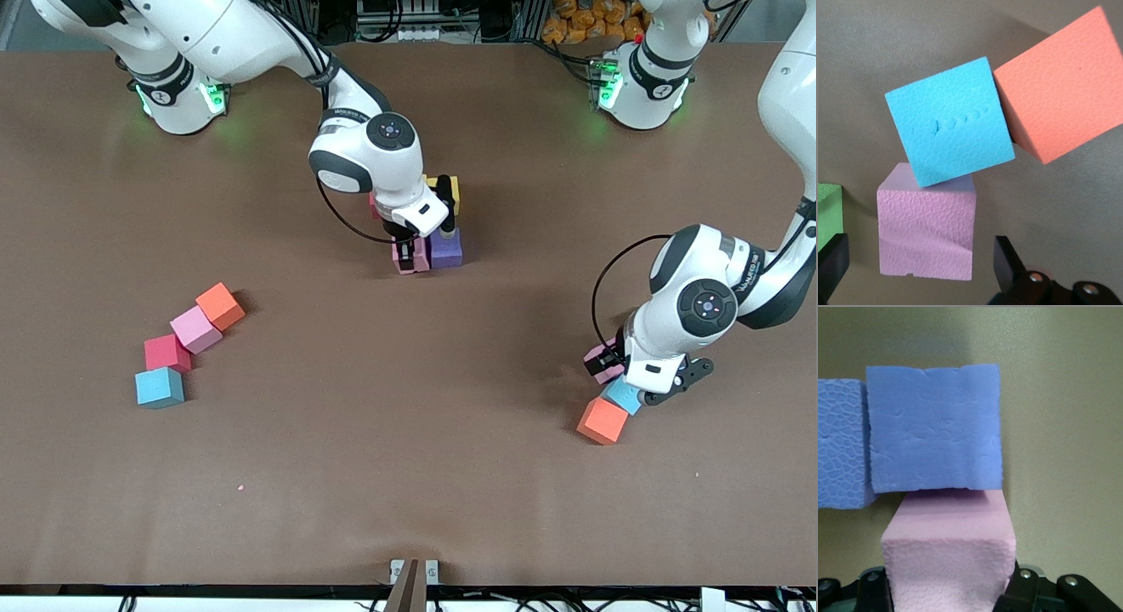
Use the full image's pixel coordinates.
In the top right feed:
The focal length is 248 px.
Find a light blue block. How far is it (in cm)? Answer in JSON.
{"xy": [951, 123], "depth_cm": 13.9}
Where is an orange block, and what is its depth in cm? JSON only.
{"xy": [1069, 94], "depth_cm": 13.0}
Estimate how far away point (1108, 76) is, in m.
0.127
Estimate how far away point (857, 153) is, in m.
0.212
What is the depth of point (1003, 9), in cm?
18.0
